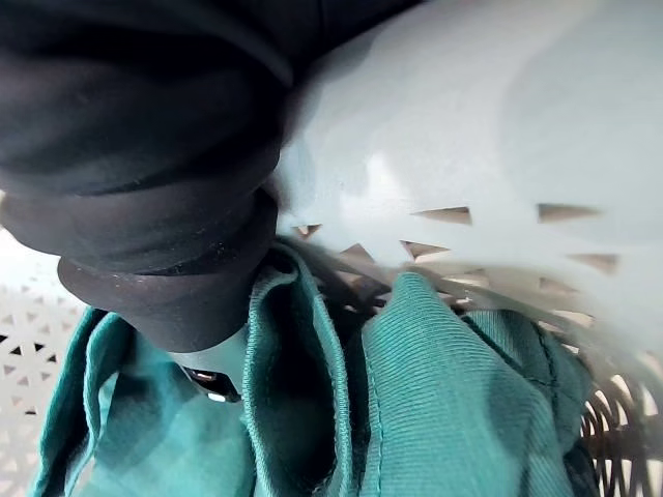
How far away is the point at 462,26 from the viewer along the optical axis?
0.038 meters

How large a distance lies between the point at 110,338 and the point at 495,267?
0.118 m

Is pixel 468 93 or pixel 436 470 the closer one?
pixel 468 93

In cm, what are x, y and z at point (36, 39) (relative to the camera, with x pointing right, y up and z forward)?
(-2.8, 2.2, 3.0)

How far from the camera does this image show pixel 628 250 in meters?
0.047

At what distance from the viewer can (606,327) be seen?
63 mm

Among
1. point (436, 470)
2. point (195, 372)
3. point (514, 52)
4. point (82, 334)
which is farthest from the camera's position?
point (82, 334)

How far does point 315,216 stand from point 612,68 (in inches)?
2.07

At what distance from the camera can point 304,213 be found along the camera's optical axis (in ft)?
0.241

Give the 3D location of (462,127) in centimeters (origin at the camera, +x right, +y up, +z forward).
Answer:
(2.0, 1.9, 4.5)

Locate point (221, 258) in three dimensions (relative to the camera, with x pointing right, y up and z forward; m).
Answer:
(-0.019, 0.000, 0.059)

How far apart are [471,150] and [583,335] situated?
55mm

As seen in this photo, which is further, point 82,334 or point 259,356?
point 82,334

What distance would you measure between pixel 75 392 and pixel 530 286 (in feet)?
0.504

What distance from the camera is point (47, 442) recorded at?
0.398ft

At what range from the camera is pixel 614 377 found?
7.7cm

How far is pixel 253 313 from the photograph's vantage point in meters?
0.072

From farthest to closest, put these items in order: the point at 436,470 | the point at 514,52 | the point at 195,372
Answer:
1. the point at 195,372
2. the point at 436,470
3. the point at 514,52

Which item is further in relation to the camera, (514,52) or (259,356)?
(259,356)

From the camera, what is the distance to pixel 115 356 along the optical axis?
0.111m

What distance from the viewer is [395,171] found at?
0.054m

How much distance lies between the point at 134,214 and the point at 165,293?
2.0 cm

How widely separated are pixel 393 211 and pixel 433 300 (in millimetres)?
22
